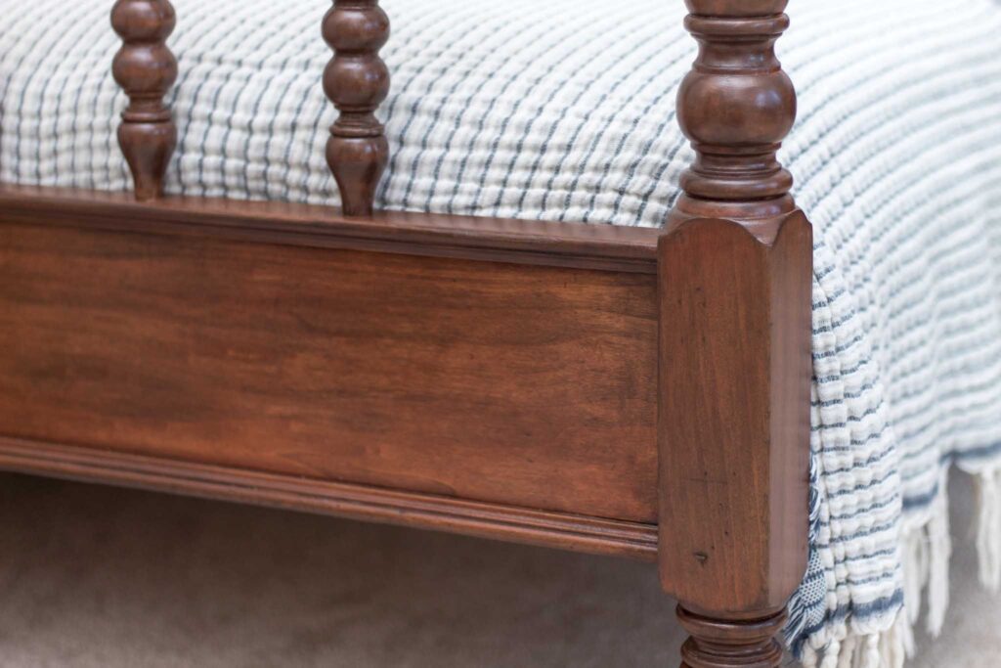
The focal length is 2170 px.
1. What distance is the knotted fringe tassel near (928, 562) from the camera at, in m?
1.359 metres
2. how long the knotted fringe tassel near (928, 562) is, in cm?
9.5 centimetres
